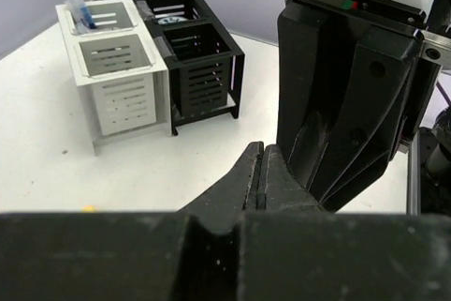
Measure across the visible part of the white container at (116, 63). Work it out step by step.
Real span ≈ 20.7 cm
Opposite edges: (102, 1), (135, 134)
Span in pixels = √((135 − 102)² + (134 − 1)²) = 137 px
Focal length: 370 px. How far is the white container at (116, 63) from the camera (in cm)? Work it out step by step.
Depth = focal length × real span ÷ span in pixels = 370 × 20.7 ÷ 137 = 55.9 cm
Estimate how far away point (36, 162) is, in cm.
48.9
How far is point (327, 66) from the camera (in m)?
0.164
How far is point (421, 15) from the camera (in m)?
0.144
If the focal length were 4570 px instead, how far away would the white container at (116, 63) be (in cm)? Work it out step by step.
Depth = focal length × real span ÷ span in pixels = 4570 × 20.7 ÷ 137 = 690.5 cm
